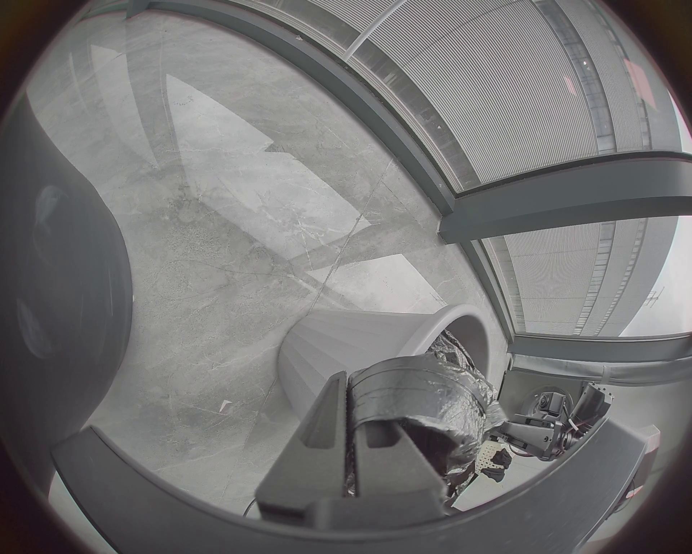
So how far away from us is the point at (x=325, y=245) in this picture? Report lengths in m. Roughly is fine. 0.34
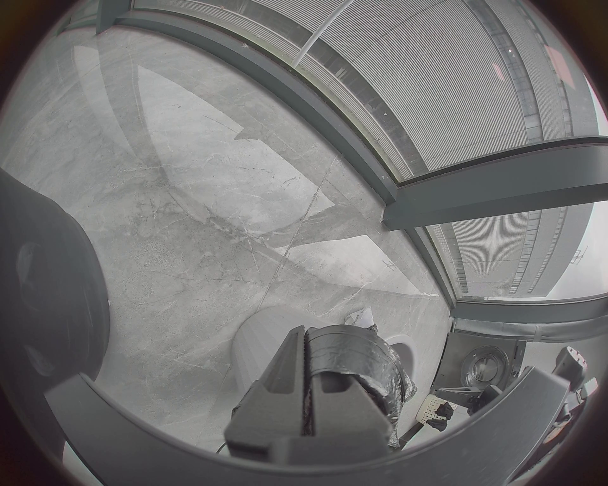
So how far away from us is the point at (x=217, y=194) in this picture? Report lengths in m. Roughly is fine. 0.28
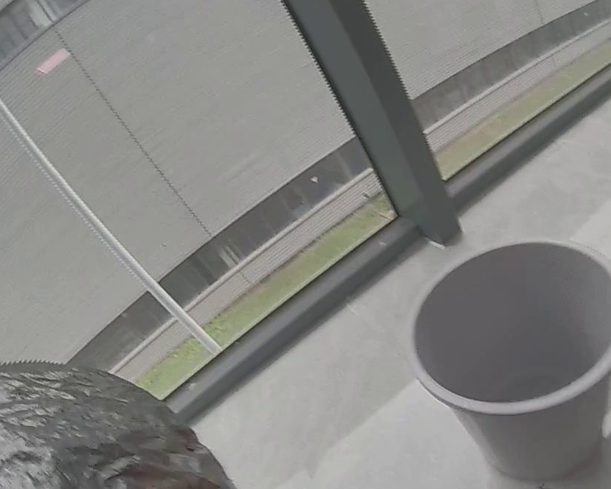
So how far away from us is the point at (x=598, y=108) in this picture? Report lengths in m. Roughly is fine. 1.02
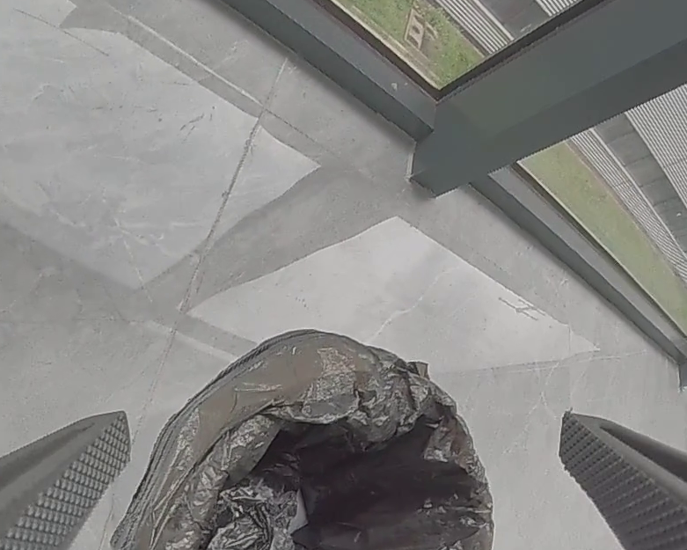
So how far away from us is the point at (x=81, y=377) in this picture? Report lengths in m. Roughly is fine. 0.38
